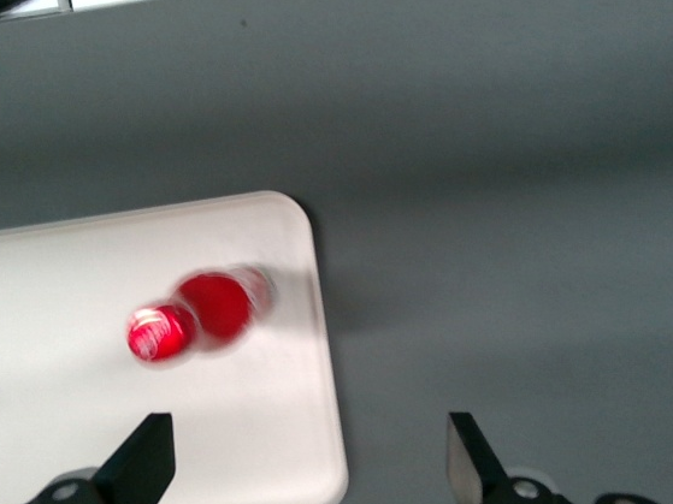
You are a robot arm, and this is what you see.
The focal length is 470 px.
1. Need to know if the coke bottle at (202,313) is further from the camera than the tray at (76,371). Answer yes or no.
No.
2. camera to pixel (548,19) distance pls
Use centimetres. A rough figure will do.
39 cm.
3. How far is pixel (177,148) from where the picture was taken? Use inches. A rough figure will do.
15 in.
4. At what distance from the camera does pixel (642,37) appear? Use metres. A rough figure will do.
0.39 m.
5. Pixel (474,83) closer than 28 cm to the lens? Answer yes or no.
No.
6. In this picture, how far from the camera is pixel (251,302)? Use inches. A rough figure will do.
12 in.
